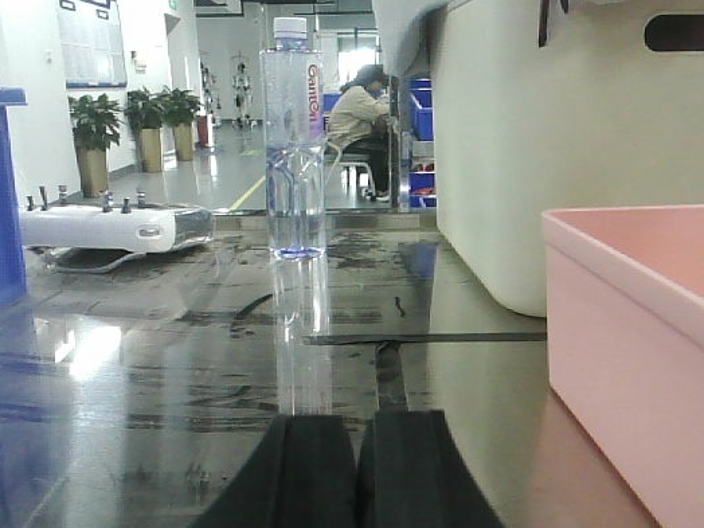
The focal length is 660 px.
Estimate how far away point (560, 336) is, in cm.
35.5
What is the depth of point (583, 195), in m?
0.443
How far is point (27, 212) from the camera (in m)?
0.619
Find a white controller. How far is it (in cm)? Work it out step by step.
Pixel: (118, 229)
Endpoints: (115, 249), (117, 206)
Size in pixels = √((117 − 115)² + (249 − 206)²) = 43 px
Real size ≈ 4.1 cm
Depth = focal length × real size / size in pixels = 660 × 4.1 / 43 = 62.9 cm
